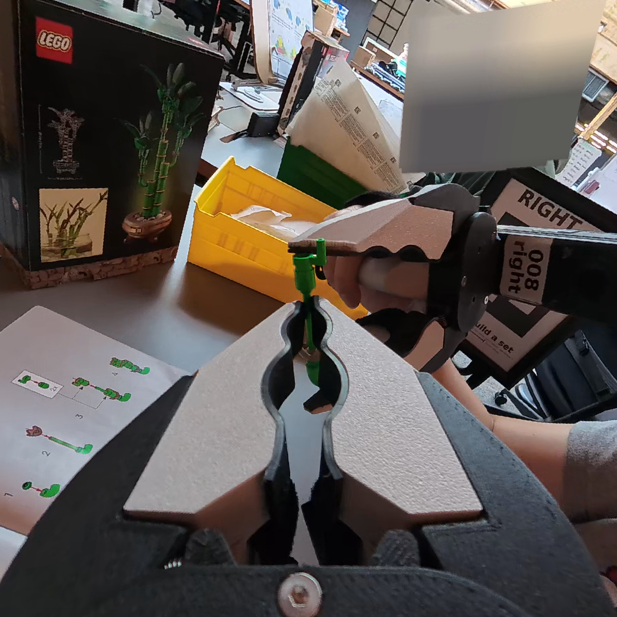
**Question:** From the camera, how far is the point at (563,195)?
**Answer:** About 55.4 cm.

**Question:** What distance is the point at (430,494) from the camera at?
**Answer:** Close to 6.4 cm.

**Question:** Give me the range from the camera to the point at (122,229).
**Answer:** Roughly 44.6 cm.

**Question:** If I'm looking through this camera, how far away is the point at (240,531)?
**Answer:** That's 6.8 cm.

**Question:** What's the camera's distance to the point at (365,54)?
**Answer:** The camera is 401.5 cm from the point at (365,54).

